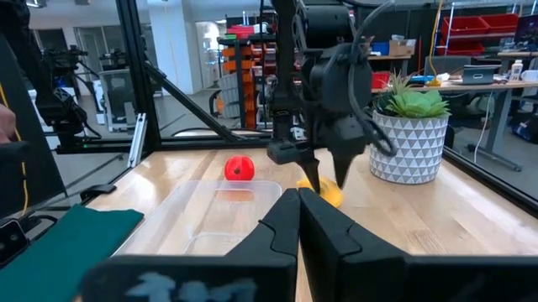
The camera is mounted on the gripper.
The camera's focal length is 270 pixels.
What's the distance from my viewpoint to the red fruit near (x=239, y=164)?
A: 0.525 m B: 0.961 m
A: 0.525 m
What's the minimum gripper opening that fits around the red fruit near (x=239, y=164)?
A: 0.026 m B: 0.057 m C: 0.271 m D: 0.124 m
B: 0.057 m
